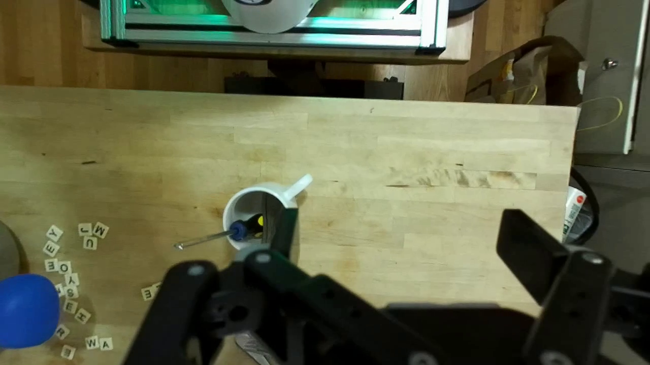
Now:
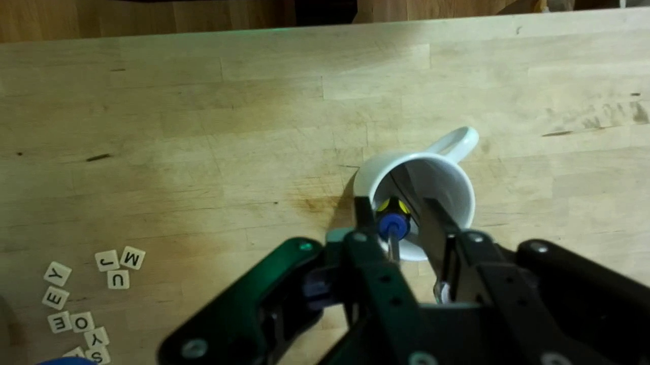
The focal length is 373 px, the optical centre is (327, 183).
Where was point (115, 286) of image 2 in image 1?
[87, 247]
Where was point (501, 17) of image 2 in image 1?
[359, 100]
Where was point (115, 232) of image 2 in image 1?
[92, 212]
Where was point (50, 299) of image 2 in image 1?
[47, 249]
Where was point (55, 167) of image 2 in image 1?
[62, 165]
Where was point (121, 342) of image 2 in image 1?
[86, 285]
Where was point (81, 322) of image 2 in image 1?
[64, 267]
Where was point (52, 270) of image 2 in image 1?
[51, 230]
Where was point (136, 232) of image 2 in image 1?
[105, 213]
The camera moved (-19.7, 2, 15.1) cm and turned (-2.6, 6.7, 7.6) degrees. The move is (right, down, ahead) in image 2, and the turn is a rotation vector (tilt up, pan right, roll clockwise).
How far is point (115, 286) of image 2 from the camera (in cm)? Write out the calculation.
Match in image 1: (87, 247)
Lens distortion: small
With the camera's turn undone = (87, 247) rotated by (2.6, -6.7, -7.6) degrees = (33, 271)
Parallax in x = 33 - 115 = -82 px
Pixels from centre = 33 - 327 = -294 px
Depth = (focal length * move right - pixels from centre * move ahead) / parallax = (373 * (-19.7) - (-294) * 15.1) / (-82) = (-7348.1 - (-4439.4)) / (-82) = -2908.7 / (-82) = 35.5 cm
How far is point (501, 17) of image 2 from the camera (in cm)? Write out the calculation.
Match in image 1: (359, 100)
Lens distortion: small
With the camera's turn undone = (359, 100) rotated by (2.6, -6.7, -7.6) degrees = (303, 82)
Parallax in x = 303 - 501 = -198 px
Pixels from centre = 303 - 327 = -24 px
Depth = (focal length * move right - pixels from centre * move ahead) / parallax = (373 * (-19.7) - (-24) * 15.1) / (-198) = (-7348.1 - (-362.4)) / (-198) = -6985.7 / (-198) = 35.3 cm
